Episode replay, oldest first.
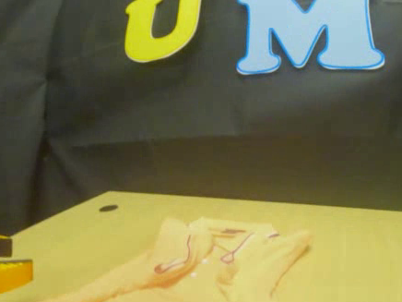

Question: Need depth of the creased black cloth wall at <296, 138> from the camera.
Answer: Approximately 26.3 inches.

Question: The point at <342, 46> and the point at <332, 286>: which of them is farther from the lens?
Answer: The point at <342, 46>.

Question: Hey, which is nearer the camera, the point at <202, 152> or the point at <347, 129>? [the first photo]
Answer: The point at <347, 129>.

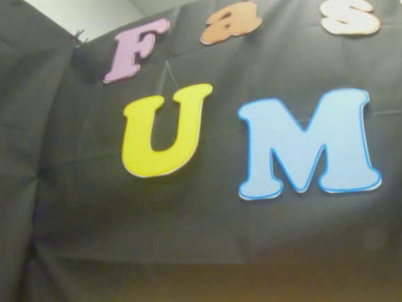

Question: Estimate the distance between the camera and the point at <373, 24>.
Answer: Approximately 29.4 inches.

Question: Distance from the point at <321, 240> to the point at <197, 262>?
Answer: Approximately 12.6 inches.

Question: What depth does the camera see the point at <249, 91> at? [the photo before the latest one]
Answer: Approximately 28.2 inches.

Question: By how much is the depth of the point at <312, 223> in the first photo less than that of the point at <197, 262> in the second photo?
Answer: 6.0 inches.

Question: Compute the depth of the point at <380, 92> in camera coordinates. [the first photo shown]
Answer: Approximately 21.8 inches.

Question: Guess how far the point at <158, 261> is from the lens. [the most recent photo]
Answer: Approximately 29.2 inches.

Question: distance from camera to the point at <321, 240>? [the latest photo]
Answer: Approximately 23.5 inches.

